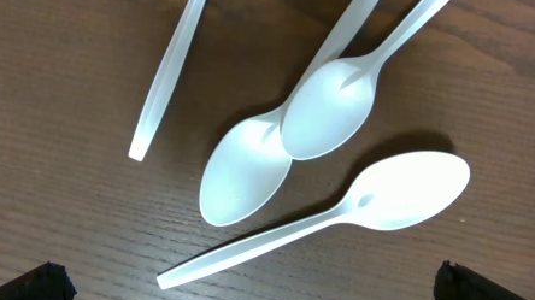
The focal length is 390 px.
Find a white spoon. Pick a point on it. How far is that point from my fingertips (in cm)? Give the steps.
Where the fingertips would meet: at (245, 286), depth ≈ 9.5 cm
White spoon: at (407, 187), depth ≈ 19.6 cm
Ahead = object depth - fingertip depth = 19.6 - 9.5 = 10.1 cm
Right of the fingertips ≈ 8.1 cm
Down from the fingertips ≈ -1.4 cm
Total distance = √(ahead² + right² + down²) = √(10.1² + 8.1² + (-1.4)²) = 13.0 cm
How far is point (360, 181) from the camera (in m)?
0.20
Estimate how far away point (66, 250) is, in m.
0.21
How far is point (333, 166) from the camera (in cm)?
20.8
